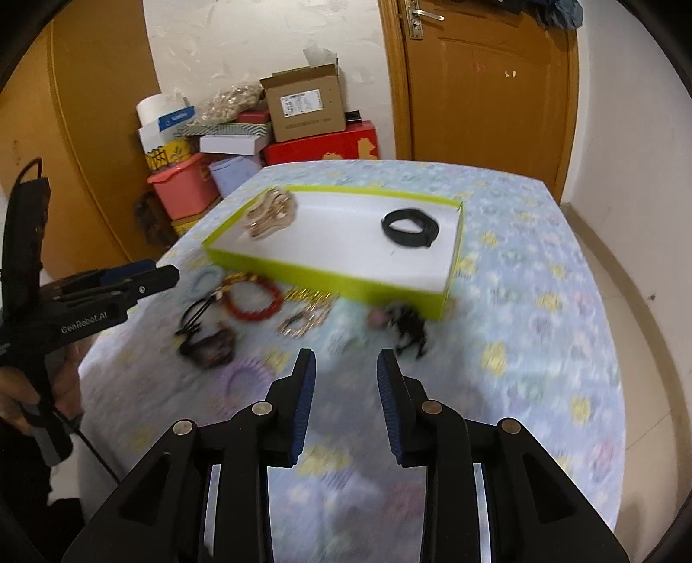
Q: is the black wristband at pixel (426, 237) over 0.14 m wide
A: Nope
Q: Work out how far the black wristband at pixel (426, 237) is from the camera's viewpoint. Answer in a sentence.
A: From where the picture was taken, the black wristband at pixel (426, 237) is about 0.264 m away.
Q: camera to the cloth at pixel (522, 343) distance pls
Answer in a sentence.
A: Judging by eye, the cloth at pixel (522, 343) is 0.177 m from the camera.
